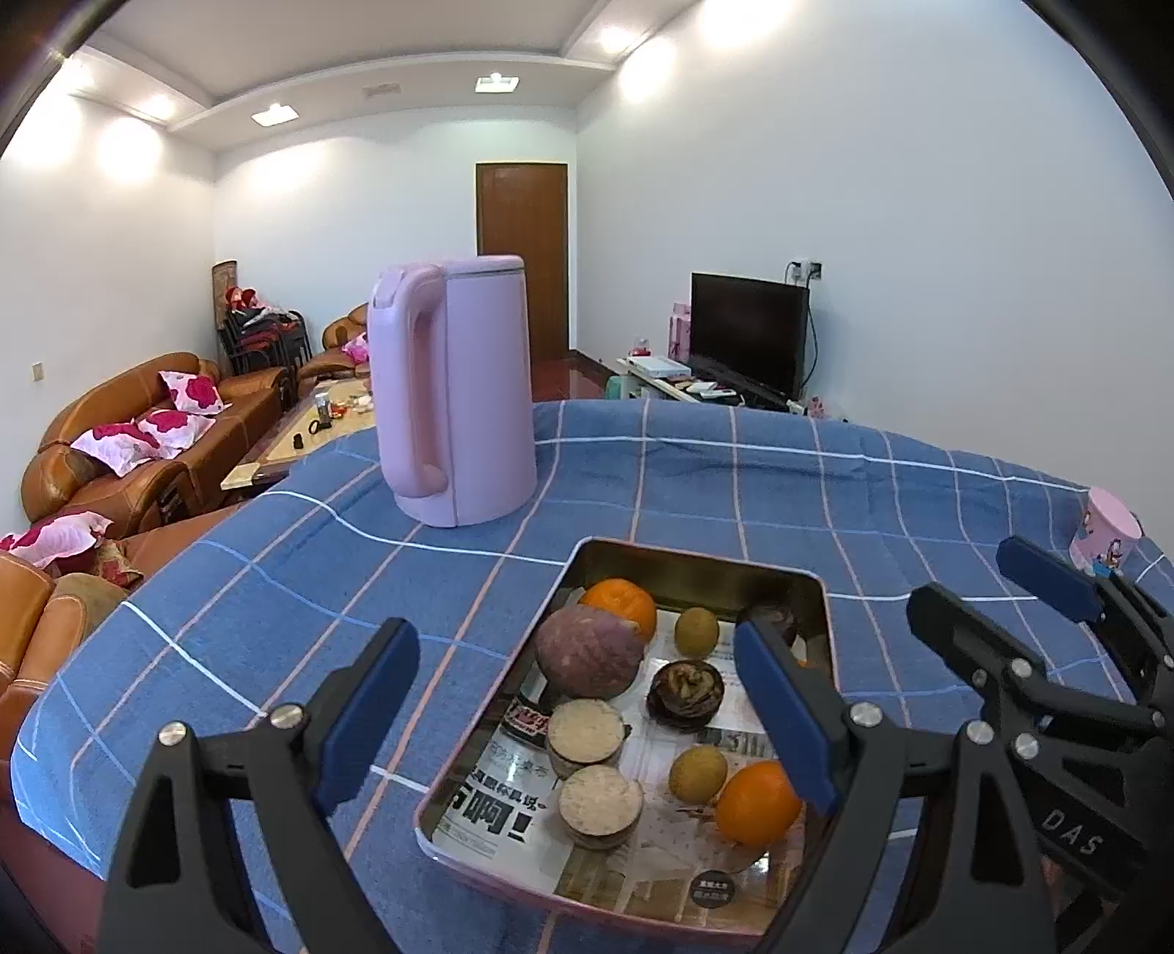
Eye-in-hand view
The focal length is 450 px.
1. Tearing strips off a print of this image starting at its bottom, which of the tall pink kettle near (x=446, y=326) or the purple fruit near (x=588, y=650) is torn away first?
The purple fruit
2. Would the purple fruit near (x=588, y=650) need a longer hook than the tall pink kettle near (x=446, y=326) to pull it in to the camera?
No
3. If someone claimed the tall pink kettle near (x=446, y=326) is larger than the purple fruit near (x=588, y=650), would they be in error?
No
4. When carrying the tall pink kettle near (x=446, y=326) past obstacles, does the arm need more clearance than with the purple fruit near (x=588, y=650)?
Yes
